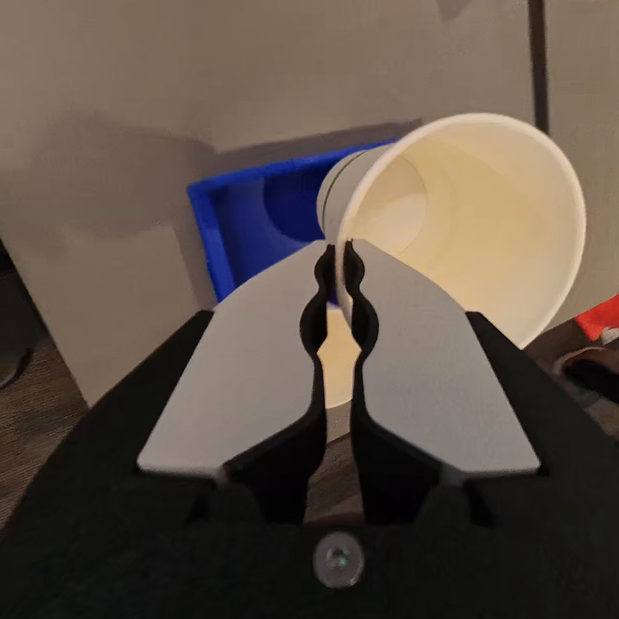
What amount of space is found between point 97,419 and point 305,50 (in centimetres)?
39.7

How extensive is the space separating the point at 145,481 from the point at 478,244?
152mm

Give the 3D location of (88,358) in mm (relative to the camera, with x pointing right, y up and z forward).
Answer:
(-196, -41, 393)

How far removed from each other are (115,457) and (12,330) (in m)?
0.408

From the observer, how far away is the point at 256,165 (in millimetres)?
388

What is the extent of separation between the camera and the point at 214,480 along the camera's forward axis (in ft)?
0.215

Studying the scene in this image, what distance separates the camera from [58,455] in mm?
70

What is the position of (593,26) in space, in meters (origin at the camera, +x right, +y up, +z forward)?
(0.364, 0.364, 0.467)

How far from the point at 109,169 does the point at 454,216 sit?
0.300 meters

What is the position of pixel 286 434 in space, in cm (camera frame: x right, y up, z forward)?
(-0.3, -2.0, 7.0)

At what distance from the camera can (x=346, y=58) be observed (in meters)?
0.383

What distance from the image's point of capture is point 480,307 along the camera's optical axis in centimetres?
16.9

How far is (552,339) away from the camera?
1.699 metres

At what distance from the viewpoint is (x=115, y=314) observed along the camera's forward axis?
38.9cm

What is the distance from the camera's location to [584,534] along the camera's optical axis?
0.055 meters

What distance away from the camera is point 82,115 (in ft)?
1.091

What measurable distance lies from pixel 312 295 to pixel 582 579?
2.77 inches

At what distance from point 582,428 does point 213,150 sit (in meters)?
0.371
